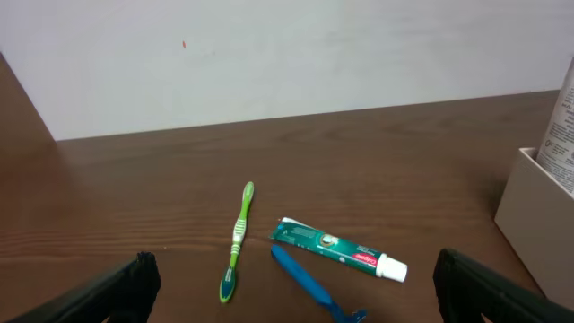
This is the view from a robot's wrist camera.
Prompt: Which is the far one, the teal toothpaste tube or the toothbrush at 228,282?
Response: teal toothpaste tube

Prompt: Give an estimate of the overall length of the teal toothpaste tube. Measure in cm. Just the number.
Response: 14.0

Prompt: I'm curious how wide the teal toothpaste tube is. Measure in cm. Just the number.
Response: 2.2

